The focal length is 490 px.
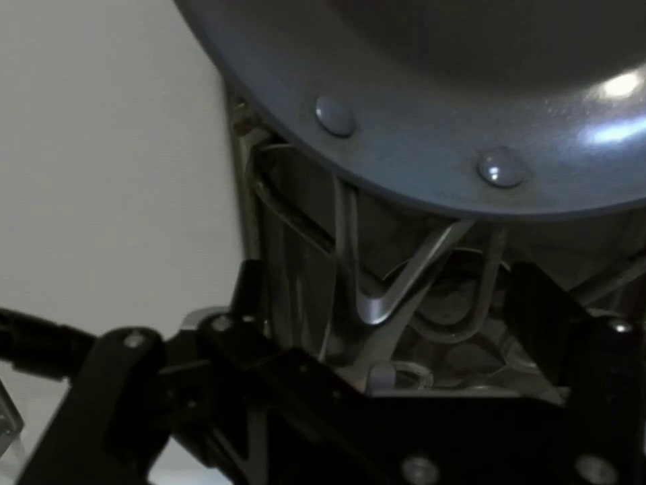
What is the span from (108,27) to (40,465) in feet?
0.55

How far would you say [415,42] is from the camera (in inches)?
6.26

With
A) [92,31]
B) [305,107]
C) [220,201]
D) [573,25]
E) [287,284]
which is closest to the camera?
[305,107]

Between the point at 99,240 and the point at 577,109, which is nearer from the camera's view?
the point at 577,109

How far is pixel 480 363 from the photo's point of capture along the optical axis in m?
0.28

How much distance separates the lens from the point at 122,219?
0.769ft

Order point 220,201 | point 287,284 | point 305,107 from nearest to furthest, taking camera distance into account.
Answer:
1. point 305,107
2. point 220,201
3. point 287,284

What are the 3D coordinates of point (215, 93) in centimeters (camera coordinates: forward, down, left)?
(20.0, -6.1, 4.4)

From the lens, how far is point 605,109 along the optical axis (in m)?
0.16

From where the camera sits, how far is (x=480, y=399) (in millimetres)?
87

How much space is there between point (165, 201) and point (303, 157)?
0.07m

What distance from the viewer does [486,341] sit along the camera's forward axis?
0.880 feet

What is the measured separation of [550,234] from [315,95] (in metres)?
0.15

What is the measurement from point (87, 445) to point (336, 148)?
9.4 cm

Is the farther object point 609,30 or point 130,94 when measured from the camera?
point 130,94

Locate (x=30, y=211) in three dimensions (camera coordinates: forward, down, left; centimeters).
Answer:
(23.2, -1.5, 14.1)

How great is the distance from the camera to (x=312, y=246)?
0.25 m

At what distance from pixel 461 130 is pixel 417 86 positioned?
2.0cm

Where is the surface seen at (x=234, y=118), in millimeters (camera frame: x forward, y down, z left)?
(203, -51, 37)

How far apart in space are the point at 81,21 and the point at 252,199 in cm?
9.6

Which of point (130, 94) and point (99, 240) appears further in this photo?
point (99, 240)

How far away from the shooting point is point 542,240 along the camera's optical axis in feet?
0.78

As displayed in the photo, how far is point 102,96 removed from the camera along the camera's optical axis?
20.1 cm
